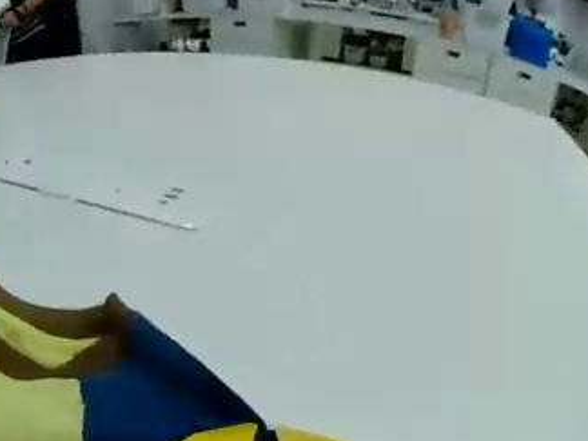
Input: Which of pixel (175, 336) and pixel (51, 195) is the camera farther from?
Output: pixel (51, 195)
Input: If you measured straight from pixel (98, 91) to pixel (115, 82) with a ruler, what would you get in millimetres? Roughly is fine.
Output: ~52 mm
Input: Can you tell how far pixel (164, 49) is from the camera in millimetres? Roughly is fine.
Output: ~2704 mm
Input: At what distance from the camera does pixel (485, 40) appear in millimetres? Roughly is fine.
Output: ~1743 mm
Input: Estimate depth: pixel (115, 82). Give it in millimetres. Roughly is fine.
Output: ~612 mm
